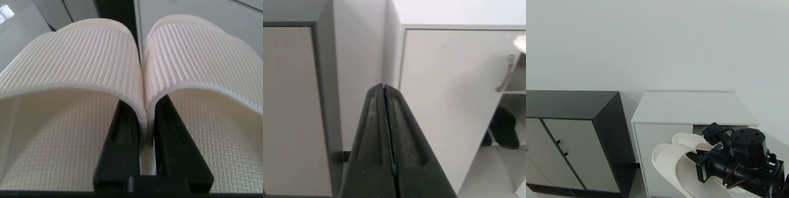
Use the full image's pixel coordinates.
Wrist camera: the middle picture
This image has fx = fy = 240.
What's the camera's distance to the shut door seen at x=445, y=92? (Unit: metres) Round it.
0.59

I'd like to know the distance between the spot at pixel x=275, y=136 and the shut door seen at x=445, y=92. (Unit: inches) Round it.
18

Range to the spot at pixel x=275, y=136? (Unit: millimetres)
633

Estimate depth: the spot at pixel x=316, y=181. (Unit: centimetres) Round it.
77

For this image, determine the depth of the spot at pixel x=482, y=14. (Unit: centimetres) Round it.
56

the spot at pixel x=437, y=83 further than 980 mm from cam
No.

